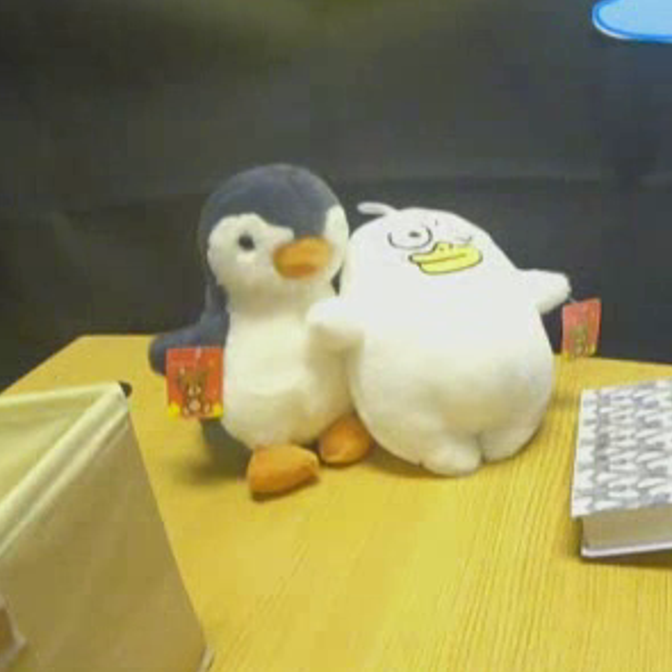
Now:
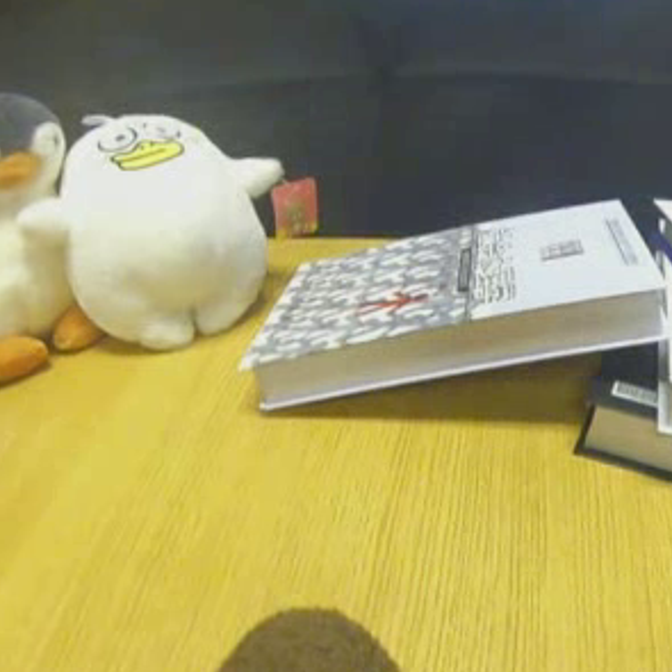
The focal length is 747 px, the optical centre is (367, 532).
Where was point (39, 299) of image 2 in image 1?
[318, 406]
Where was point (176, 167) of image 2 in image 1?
[475, 276]
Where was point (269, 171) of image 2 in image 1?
[558, 288]
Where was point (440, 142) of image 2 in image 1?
out of view
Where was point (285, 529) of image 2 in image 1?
out of view
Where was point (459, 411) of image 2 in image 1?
out of view
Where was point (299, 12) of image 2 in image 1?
[548, 108]
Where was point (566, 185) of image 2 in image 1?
out of view
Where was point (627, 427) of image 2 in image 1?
out of view
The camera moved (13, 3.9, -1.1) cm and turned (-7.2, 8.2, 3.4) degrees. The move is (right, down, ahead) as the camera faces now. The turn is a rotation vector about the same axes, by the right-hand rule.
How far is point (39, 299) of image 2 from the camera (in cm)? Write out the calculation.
In image 1: (318, 406)
Lens distortion: too large to triangulate
Depth: about 48.7 cm
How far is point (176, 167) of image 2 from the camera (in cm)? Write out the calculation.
In image 1: (475, 276)
Lens distortion: too large to triangulate
Depth: about 45.7 cm
